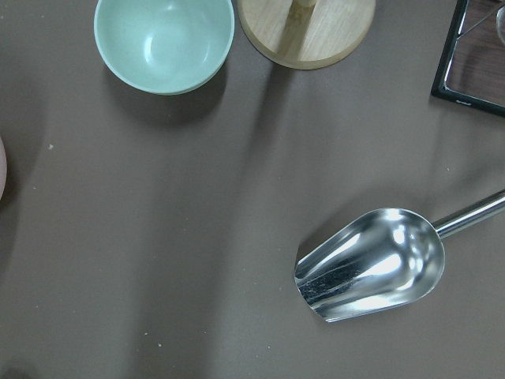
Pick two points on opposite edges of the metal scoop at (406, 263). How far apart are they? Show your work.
True size ≈ 9.1 cm
Opposite edges: (393, 209), (416, 300)
Size in the image = √((416 − 393)² + (300 − 209)²) = 94 px
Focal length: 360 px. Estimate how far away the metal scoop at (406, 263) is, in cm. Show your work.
Distance = focal length × true size / size in the image = 360 × 9.1 / 94 = 34.9 cm
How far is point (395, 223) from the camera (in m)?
0.36
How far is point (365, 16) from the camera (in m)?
0.39
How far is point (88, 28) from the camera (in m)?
0.40
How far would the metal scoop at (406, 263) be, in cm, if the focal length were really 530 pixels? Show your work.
Distance = focal length × true size / size in the image = 530 × 9.1 / 94 = 51.3 cm
